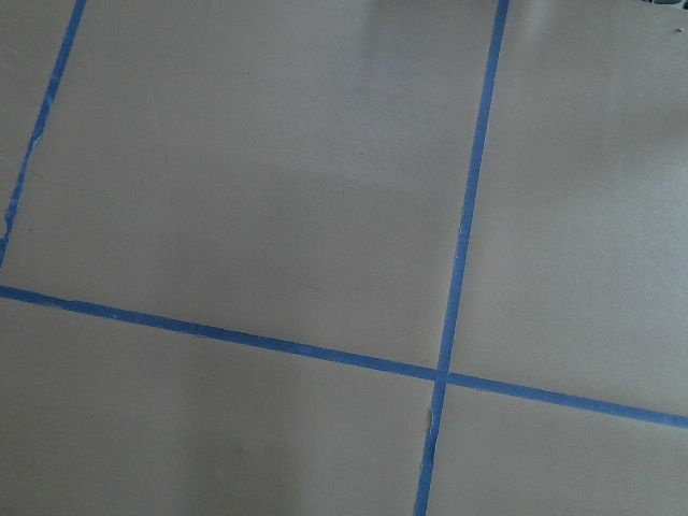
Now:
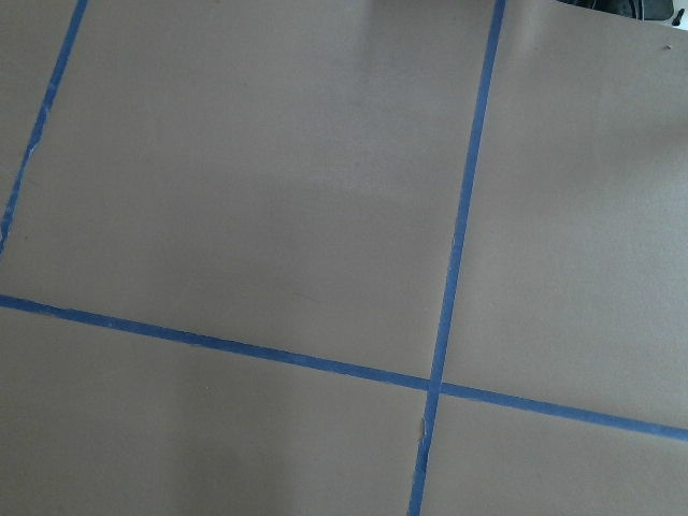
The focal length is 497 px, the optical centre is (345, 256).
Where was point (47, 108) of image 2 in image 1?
[50, 99]
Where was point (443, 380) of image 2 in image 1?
[450, 370]
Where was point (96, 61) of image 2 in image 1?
[98, 52]
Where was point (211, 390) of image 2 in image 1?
[217, 381]
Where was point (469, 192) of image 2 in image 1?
[475, 180]
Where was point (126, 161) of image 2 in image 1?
[129, 152]
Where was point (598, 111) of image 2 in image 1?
[607, 96]
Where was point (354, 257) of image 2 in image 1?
[359, 246]
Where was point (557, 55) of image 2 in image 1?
[565, 39]
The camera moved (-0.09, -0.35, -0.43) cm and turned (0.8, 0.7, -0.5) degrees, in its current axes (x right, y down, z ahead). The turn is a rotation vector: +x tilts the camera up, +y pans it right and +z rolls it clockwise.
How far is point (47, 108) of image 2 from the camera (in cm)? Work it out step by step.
In image 1: (50, 99)
Lens distortion: small
With the camera's turn undone = (50, 99) rotated by (-0.8, -0.7, 0.5) degrees = (44, 103)
Parallax in y = 103 - 108 = -5 px, too small to triangulate
Depth by eye ≈ 46.2 cm
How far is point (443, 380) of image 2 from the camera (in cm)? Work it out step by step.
In image 1: (450, 370)
Lens distortion: small
With the camera's turn undone = (450, 370) rotated by (-0.8, -0.7, 0.5) degrees = (443, 378)
Parallax in y = 378 - 380 = -2 px, too small to triangulate
Depth by eye ≈ 43.9 cm
